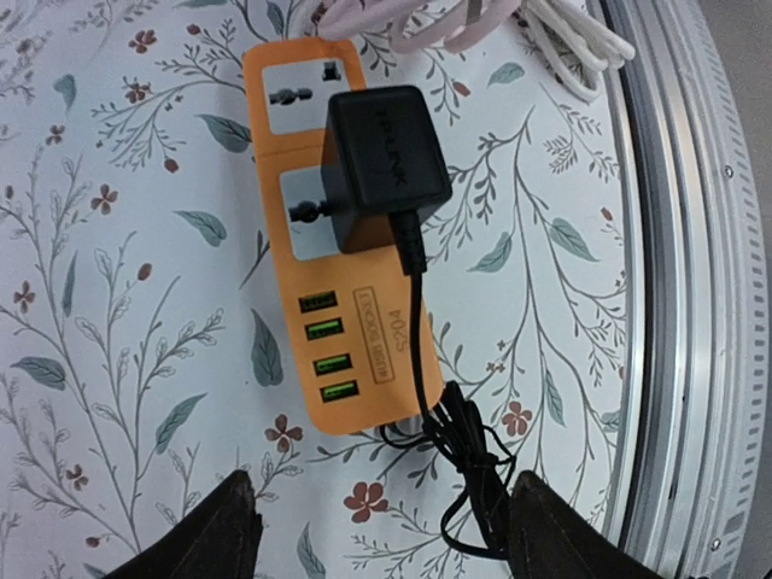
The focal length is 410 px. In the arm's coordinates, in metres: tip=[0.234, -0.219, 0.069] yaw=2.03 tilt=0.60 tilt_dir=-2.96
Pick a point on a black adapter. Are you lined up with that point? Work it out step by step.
Black adapter: pixel (384, 171)
Going straight down, the gripper lands at: (352, 433)
Offset right in the picture ≈ -0.002 m
Offset up in the picture ≈ 0.080 m
Picture right, in the arm's axes = (cos(yaw), sin(yaw)) = (cos(2.03), sin(2.03)) = (-0.443, 0.896)
Picture up, in the arm's axes = (-sin(yaw), cos(yaw)) = (-0.896, -0.443)
Move = offset right × picture right + offset up × picture up = -0.002 × (-0.443, 0.896) + 0.080 × (-0.896, -0.443) = (-0.071, -0.037) m
Target = tip + move = (0.234, -0.219) + (-0.071, -0.037) = (0.163, -0.256) m
Distance to move = √((-0.071)² + (-0.037)²) = 0.080 m
Lined up (within 0.02 m)? 0.080 ≥ 0.02, so no
